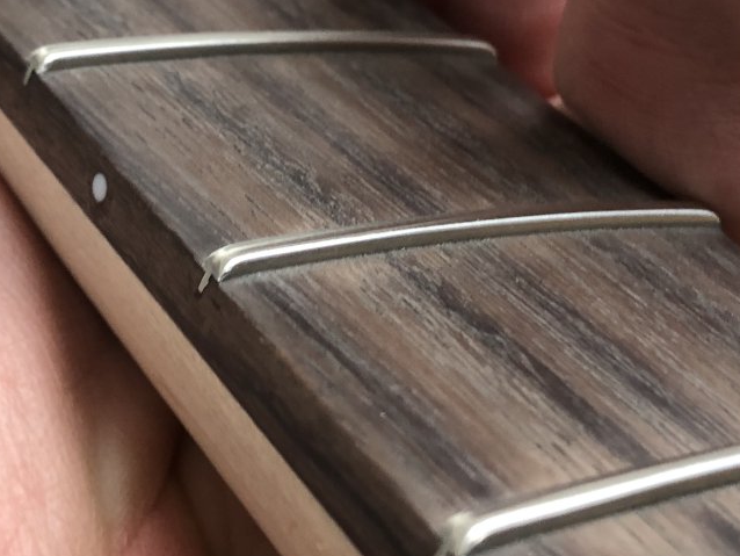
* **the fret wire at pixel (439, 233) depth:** 154 mm
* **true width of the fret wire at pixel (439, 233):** 2 mm
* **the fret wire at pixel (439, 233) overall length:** 46 mm
